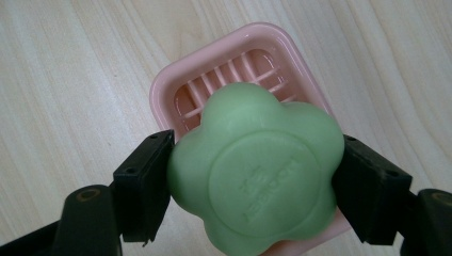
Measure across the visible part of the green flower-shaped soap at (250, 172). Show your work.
Real size ≈ 6.1 cm
Endpoints: (175, 146), (335, 203)
Size in pixels = sqrt((335 - 175)^2 + (203 - 146)^2) = 170 px
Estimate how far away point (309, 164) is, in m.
0.073
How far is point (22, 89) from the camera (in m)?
0.160
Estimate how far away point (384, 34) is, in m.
0.155
